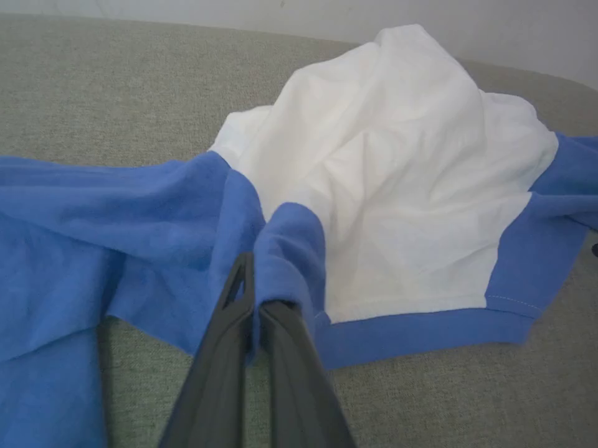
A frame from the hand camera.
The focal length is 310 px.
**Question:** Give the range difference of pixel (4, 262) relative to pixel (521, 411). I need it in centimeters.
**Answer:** about -5.0 cm

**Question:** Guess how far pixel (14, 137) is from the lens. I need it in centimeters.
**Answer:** about 17.2 cm

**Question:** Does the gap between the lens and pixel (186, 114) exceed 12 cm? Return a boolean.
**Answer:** true

